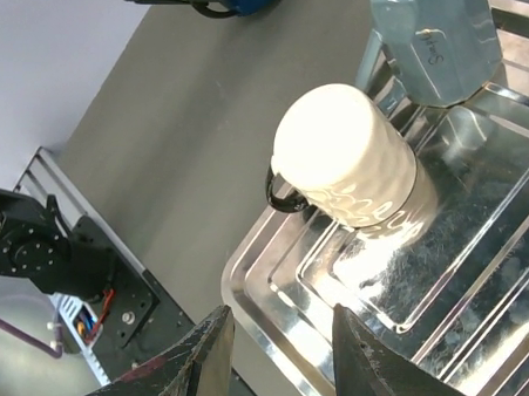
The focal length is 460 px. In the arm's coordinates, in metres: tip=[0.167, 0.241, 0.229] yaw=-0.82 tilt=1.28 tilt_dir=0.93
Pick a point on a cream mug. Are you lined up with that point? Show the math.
Cream mug: pixel (339, 152)
Spot straight below the gripper: (444, 374)
Gap right in the picture ≈ -0.033 m
Gap up in the picture ≈ 0.142 m
Picture right, in the arm's axes = (cos(yaw), sin(yaw)) = (cos(-0.82), sin(-0.82)) = (0.682, -0.731)
Picture up, in the arm's axes = (-sin(yaw), cos(yaw)) = (0.731, 0.682)
Move = gap right × picture right + gap up × picture up = -0.033 × (0.682, -0.731) + 0.142 × (0.731, 0.682) = (0.081, 0.121) m
New position = tip + move = (0.167, 0.241) + (0.081, 0.121) = (0.248, 0.362) m
Length of the move = √(0.081² + 0.121²) = 0.146 m
Lined up (within 0.02 m)? 0.146 ≥ 0.02, so no
